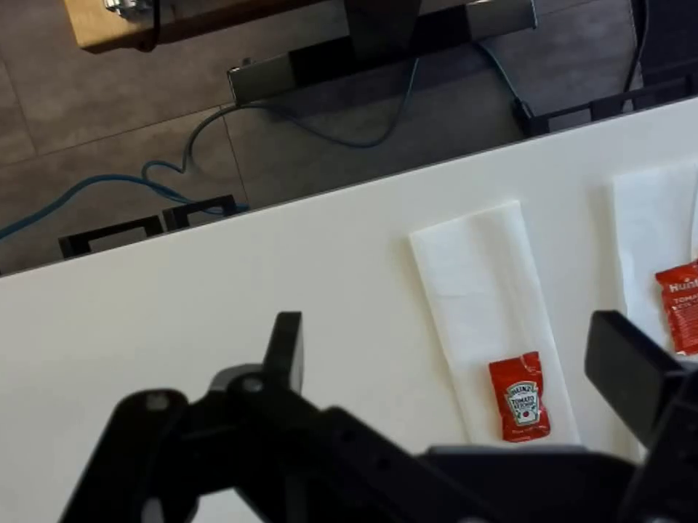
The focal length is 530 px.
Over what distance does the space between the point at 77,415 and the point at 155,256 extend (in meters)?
0.15

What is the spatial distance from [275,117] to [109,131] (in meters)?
0.37

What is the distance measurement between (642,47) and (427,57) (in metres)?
0.43

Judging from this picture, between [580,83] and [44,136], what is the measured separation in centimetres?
116.4

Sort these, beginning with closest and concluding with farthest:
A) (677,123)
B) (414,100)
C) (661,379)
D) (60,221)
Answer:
(661,379), (677,123), (414,100), (60,221)

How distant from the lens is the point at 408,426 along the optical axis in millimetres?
422

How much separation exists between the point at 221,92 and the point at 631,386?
3.755 ft

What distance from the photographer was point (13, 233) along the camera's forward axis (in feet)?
4.04

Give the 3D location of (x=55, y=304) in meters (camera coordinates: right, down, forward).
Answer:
(-0.231, 0.034, 0.419)

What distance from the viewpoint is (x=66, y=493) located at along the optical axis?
451 mm

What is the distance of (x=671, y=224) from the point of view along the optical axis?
0.38 meters

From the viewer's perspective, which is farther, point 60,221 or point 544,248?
point 60,221

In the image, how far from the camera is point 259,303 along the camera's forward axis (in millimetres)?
409

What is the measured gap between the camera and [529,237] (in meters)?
0.39

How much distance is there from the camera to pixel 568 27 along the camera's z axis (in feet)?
3.59

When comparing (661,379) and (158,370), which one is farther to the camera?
(158,370)

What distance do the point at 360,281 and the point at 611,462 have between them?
310 millimetres

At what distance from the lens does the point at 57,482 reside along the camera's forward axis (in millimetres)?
450

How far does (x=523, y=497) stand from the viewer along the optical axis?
8.5cm

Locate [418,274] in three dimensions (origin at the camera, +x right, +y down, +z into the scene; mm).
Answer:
(52, 10, 398)

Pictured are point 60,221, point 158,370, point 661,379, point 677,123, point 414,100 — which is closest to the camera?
point 661,379

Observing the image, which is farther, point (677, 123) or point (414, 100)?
point (414, 100)

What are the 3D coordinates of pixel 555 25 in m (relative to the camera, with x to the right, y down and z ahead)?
(0.421, -0.484, 1.095)
